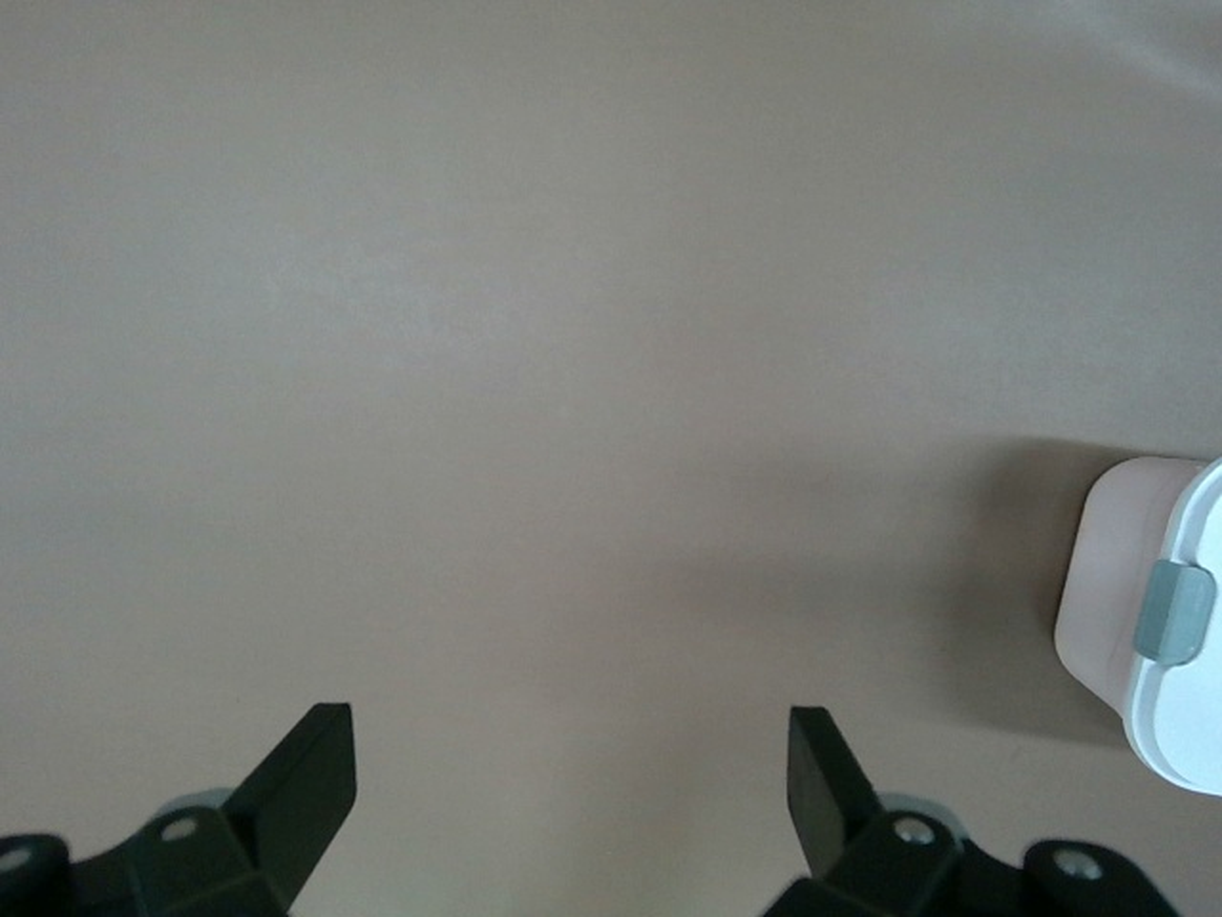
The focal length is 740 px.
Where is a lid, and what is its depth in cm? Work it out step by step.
Location: (1173, 721)
Endpoints: (1173, 512), (1173, 782)
Apparent span = 782 − 512 = 270 px
Real span ≈ 18.3 cm
Depth = focal length × real span ÷ apparent span = 740 × 18.3 ÷ 270 = 50.2 cm
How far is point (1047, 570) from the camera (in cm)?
62.5
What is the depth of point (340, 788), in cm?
14.7
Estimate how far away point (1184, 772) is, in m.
0.489
